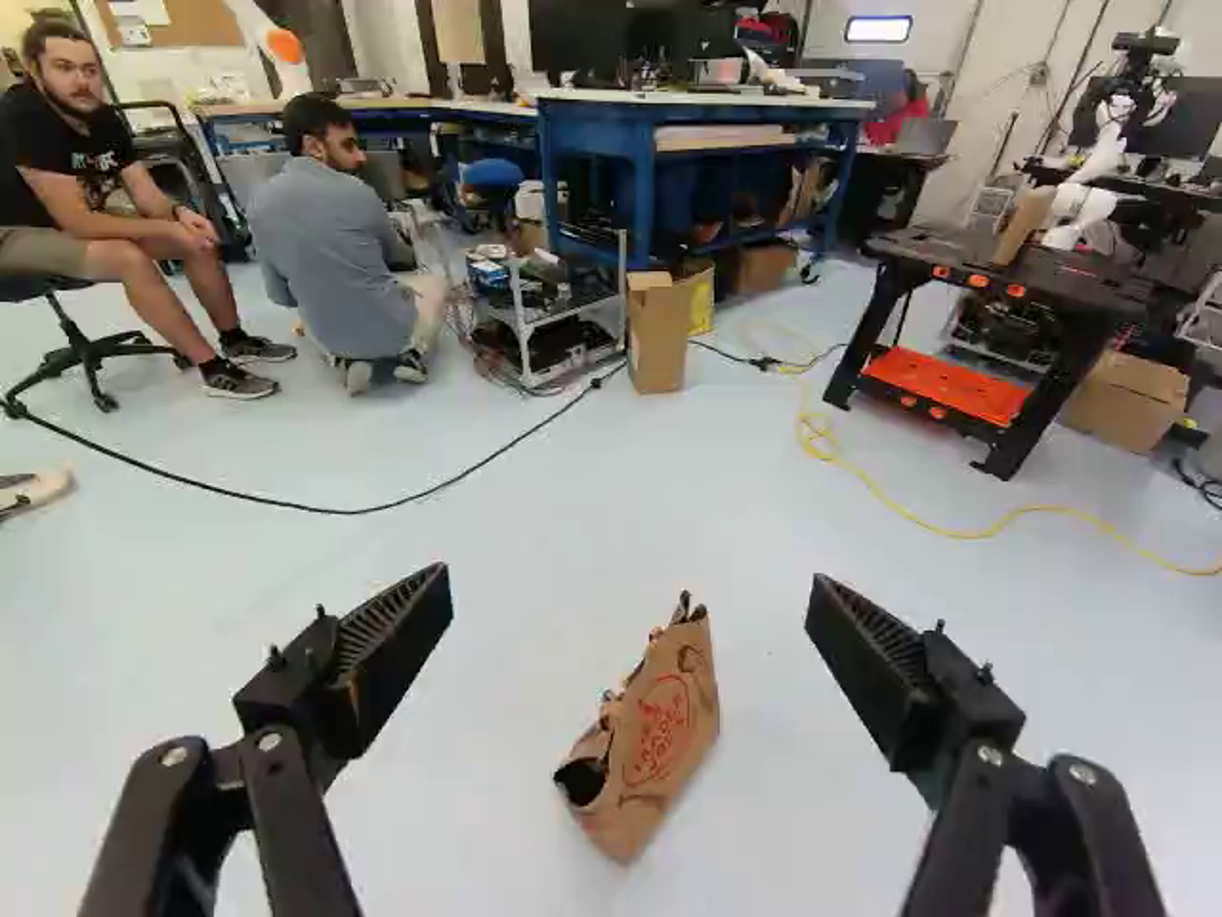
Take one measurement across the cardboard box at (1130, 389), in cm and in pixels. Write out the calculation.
Physical size ~ 34.3 cm
Opposite edges: (1110, 441), (1143, 359)
Size in the image = sqrt((1143 - 1110)**2 + (441 - 359)**2) = 88 px
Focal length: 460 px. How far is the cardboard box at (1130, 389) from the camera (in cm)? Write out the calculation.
Distance = focal length * physical size / size in the image = 460 * 34.3 / 88 = 179.3 cm
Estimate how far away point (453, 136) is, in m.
3.355
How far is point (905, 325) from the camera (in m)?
2.585
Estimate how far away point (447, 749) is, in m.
0.875
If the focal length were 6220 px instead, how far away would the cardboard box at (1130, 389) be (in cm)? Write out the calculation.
Distance = focal length * physical size / size in the image = 6220 * 34.3 / 88 = 2424.4 cm
